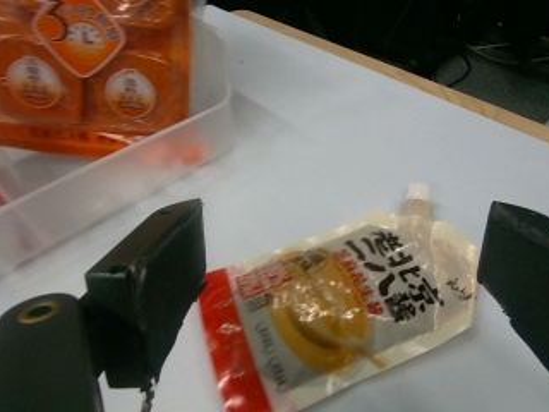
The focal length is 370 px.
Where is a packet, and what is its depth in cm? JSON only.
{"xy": [326, 311], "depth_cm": 19.4}
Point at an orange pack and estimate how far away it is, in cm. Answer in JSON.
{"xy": [86, 57], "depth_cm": 27.2}
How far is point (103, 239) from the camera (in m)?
0.259
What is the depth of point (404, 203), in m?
0.249
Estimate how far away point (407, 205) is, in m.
0.247
